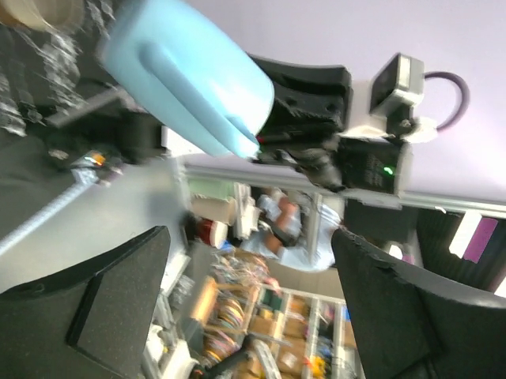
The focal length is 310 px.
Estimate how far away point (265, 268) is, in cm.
396.8
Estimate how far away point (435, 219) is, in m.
2.776
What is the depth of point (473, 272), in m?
2.678
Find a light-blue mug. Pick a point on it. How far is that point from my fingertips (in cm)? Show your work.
Where the fingertips would meet: pixel (250, 232), depth ≈ 14.9 cm
Light-blue mug: pixel (172, 59), depth ≈ 18.3 cm
Forward = object depth - fingertip depth = 18.3 - 14.9 = 3.4 cm
Right of the fingertips ≈ -4.7 cm
Down from the fingertips ≈ -9.9 cm
Total distance = sqrt(forward^2 + right^2 + down^2) = sqrt(3.4^2 + (-4.7)^2 + (-9.9)^2) = 11.5 cm
